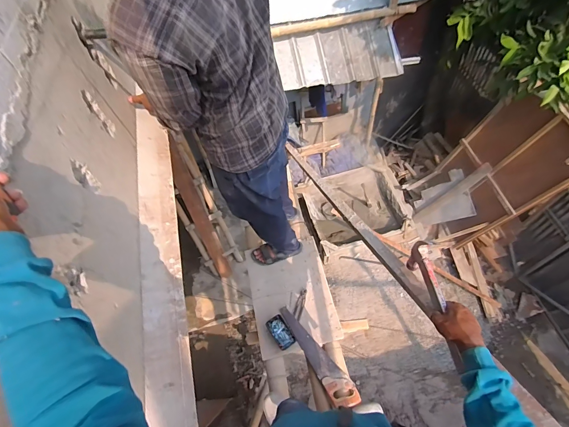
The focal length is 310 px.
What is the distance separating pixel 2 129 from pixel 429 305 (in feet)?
2.782

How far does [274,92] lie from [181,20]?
13.52 inches

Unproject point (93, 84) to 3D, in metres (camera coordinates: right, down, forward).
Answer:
(-0.503, -0.342, 0.856)

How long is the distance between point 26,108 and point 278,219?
84.1 centimetres

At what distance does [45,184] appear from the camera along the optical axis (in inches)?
22.08

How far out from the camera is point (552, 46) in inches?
79.83

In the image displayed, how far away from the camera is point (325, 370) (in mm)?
1260

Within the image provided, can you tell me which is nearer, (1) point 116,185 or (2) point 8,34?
(2) point 8,34

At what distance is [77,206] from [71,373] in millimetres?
406

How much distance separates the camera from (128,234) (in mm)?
799

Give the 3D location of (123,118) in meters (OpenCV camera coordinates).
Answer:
(-0.487, -0.288, 0.975)

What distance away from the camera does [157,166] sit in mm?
999

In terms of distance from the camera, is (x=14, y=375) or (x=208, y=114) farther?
(x=208, y=114)

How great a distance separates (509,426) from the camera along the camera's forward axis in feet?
1.324

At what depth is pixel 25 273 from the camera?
344 millimetres

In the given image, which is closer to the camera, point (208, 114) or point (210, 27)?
point (210, 27)

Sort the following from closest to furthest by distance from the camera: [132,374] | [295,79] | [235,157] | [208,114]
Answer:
[132,374] → [208,114] → [235,157] → [295,79]

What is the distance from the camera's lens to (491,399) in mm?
438

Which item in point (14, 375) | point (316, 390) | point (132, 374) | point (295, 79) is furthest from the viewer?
point (295, 79)

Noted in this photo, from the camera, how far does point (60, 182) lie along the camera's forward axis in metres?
0.607

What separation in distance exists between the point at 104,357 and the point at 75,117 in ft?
1.927

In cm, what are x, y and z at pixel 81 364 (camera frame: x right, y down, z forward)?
(-21.2, 15.8, 33.5)

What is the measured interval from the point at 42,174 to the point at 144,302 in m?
0.352
